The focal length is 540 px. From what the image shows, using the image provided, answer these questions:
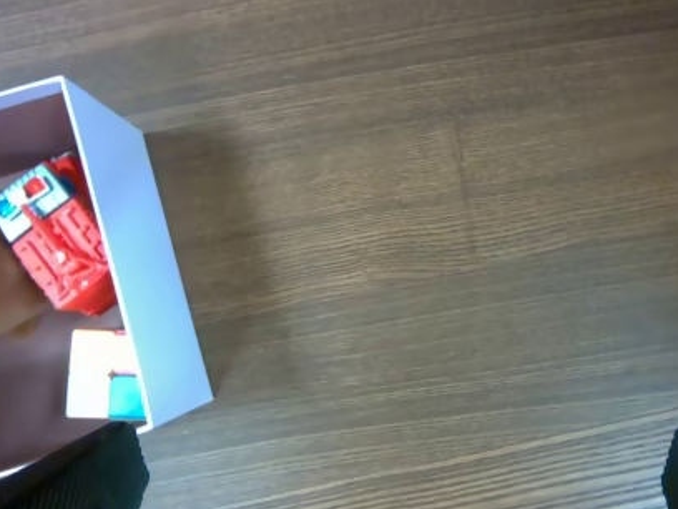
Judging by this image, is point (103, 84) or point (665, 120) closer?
point (665, 120)

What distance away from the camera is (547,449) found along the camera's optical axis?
339 millimetres

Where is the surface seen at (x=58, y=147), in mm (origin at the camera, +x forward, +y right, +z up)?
(380, -184, 71)

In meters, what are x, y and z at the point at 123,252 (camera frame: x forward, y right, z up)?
(0.303, -0.114, 0.001)

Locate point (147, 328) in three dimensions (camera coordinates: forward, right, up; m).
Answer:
(0.302, -0.101, -0.040)

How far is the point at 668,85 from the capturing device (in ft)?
1.168

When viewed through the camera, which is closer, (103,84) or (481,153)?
(481,153)

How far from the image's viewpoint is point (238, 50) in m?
0.392

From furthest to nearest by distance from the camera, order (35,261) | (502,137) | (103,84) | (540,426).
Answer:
(103,84), (502,137), (540,426), (35,261)

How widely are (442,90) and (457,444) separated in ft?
0.791

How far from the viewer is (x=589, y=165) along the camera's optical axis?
0.356 metres

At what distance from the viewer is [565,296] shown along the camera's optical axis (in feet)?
1.142

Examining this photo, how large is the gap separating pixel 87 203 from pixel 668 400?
1.251 ft

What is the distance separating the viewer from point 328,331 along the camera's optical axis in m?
0.363

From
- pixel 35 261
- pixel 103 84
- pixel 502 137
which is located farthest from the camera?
pixel 103 84

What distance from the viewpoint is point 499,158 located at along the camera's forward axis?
0.363 metres

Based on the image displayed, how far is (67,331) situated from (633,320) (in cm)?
38.0

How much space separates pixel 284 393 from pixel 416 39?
0.857 feet

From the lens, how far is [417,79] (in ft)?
1.233

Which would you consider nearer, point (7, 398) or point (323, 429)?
point (323, 429)

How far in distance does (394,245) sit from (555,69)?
170 mm

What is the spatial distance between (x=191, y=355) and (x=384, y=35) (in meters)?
0.253

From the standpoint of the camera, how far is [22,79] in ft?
1.333
